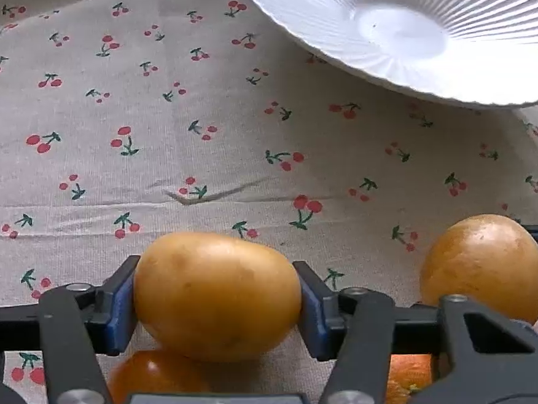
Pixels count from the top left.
**Question:** Which way should the wrist camera pan, left or right, to bring the white ribbed plate at <402, 7> to the middle of the image?
**Answer:** right

**Question:** If I push the white ribbed plate at <402, 7> from its right side, will it move toward the centre or away from the centre of the photo?
**Answer:** toward the centre

